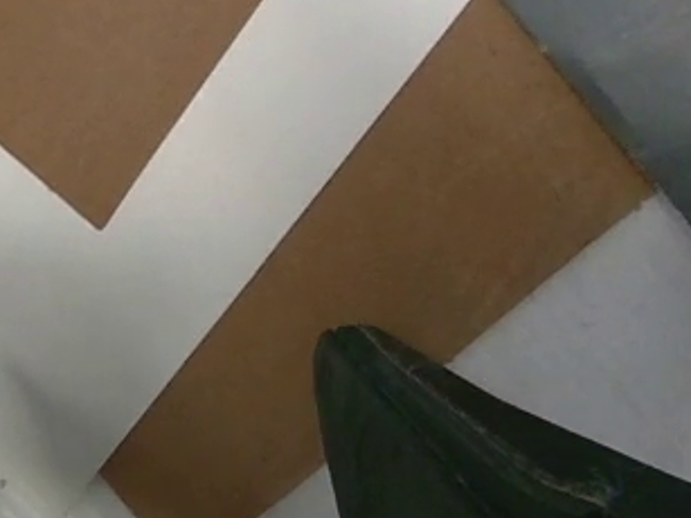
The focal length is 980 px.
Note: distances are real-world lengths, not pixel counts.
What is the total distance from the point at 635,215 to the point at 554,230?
0.010 meters

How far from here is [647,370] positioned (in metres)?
0.152

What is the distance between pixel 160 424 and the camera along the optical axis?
0.168 m

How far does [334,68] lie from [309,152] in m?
0.013

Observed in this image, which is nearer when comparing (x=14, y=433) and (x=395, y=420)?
(x=395, y=420)

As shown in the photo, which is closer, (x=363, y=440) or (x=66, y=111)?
(x=363, y=440)

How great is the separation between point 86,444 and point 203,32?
2.97 inches

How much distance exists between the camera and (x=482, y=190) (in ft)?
0.496

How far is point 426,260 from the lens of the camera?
15.4 centimetres

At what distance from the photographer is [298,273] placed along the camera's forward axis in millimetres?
159

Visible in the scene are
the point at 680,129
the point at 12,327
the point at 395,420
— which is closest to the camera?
the point at 395,420

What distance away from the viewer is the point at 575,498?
8.7 centimetres

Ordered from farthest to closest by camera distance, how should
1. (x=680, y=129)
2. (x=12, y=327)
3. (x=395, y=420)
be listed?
(x=12, y=327), (x=680, y=129), (x=395, y=420)

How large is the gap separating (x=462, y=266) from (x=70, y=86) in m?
0.070

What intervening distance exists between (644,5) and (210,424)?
0.090m

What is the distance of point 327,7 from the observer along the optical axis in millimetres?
150

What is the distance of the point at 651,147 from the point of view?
0.144 m

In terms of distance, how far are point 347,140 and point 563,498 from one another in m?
0.078

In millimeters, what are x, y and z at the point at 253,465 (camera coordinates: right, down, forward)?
(-16, 34, 166)

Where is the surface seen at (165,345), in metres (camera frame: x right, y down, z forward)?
(-0.031, 0.015, 0.165)

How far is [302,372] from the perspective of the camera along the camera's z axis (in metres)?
0.161

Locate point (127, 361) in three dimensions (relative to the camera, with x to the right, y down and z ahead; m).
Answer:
(-0.038, 0.018, 0.167)

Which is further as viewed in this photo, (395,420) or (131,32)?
(131,32)
